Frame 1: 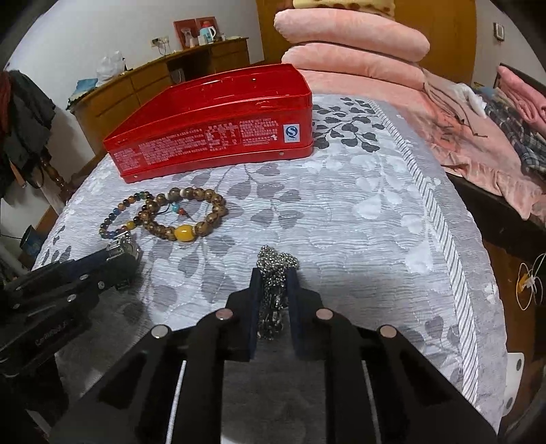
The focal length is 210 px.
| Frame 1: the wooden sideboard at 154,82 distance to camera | 119.1 centimetres |
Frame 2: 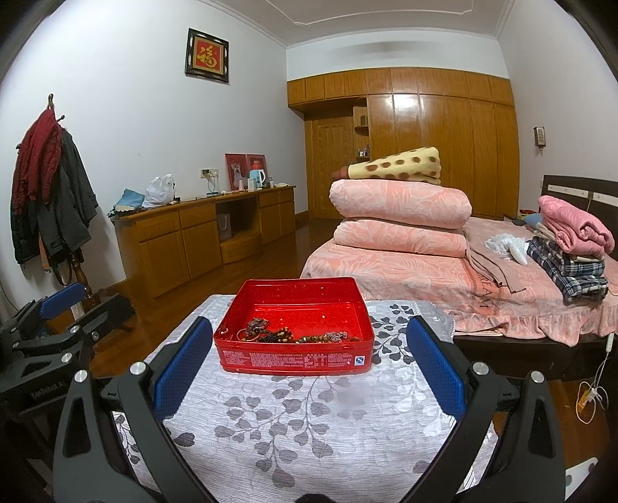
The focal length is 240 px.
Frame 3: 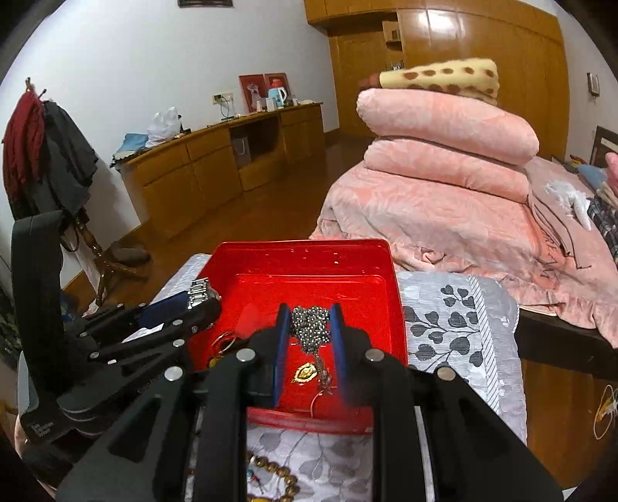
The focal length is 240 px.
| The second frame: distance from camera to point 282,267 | 206.9 centimetres |
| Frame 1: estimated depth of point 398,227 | 14.3 centimetres |
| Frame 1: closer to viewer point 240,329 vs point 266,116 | point 240,329 |
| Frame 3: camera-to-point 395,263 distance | 65.6 centimetres |
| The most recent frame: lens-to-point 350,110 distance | 328.6 centimetres |
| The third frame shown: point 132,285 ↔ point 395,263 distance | 149.7 centimetres |
